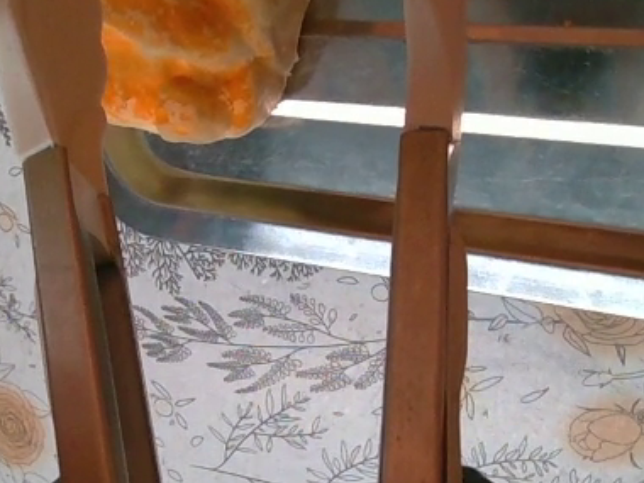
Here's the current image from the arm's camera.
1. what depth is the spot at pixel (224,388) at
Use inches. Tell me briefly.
Somewhere near 9.1 inches.
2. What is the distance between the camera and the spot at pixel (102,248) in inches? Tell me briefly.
Depth: 3.6 inches.
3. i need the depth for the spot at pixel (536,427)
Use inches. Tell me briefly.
7.8 inches, roughly.
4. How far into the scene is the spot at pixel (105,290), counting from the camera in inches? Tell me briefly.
Estimated at 3.5 inches.
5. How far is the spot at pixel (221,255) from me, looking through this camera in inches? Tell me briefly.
Maybe 8.6 inches.
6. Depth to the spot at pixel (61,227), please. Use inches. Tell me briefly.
3.4 inches or so.
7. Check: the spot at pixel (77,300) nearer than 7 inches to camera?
Yes
